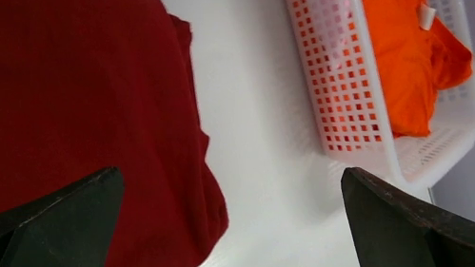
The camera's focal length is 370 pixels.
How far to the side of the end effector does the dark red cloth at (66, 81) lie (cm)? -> 8.5 cm left
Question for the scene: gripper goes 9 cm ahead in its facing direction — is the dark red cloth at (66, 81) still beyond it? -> no
